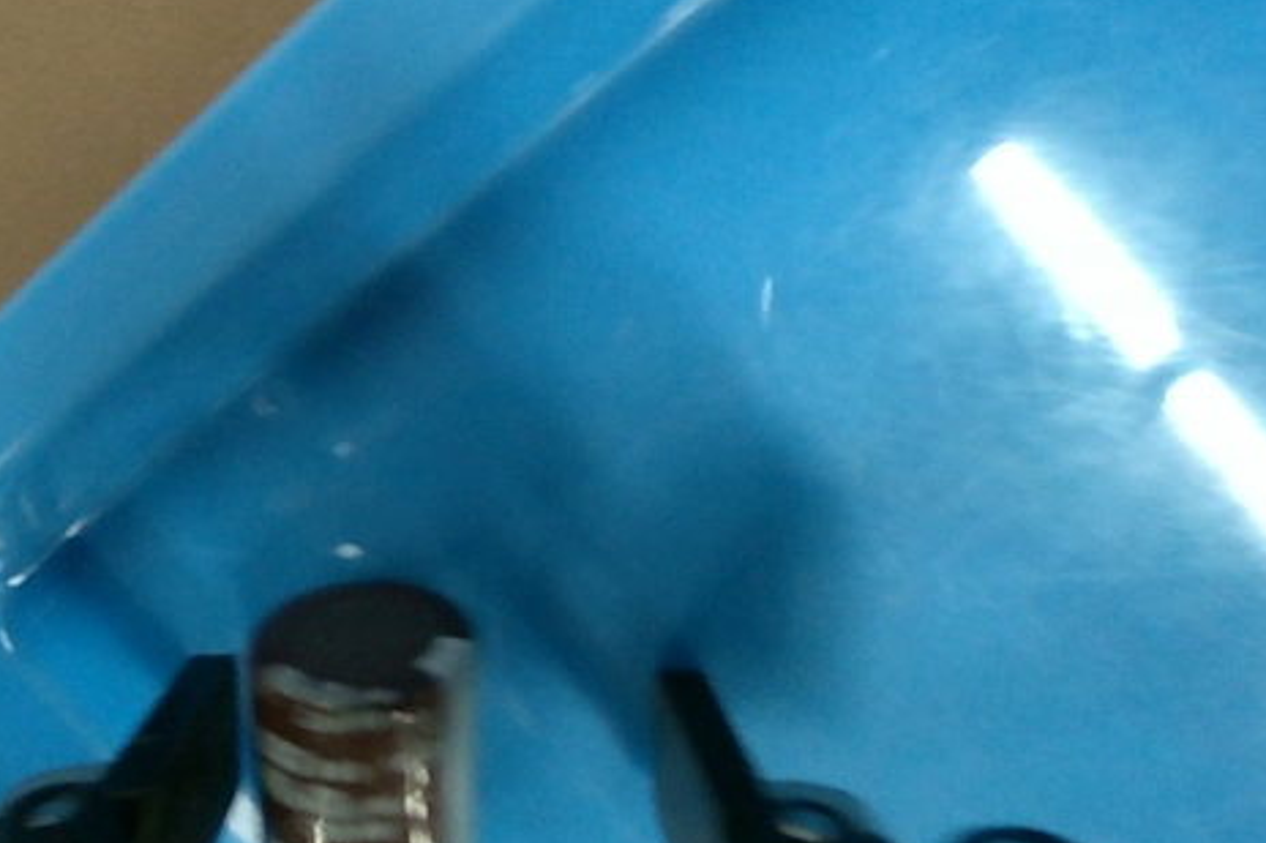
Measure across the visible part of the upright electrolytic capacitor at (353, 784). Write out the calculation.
Actual size ~ 2.7 cm
Endpoints: (257, 784), (470, 784)
Size in the image = 470 - 257 = 213 px
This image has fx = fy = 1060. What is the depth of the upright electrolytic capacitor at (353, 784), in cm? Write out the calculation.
Depth = focal length * actual size / size in the image = 1060 * 2.7 / 213 = 13.4 cm
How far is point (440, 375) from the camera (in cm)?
13.9
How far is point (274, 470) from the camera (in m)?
0.147
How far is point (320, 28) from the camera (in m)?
0.099
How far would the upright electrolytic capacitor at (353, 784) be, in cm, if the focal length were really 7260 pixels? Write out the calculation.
Depth = focal length * actual size / size in the image = 7260 * 2.7 / 213 = 92.0 cm
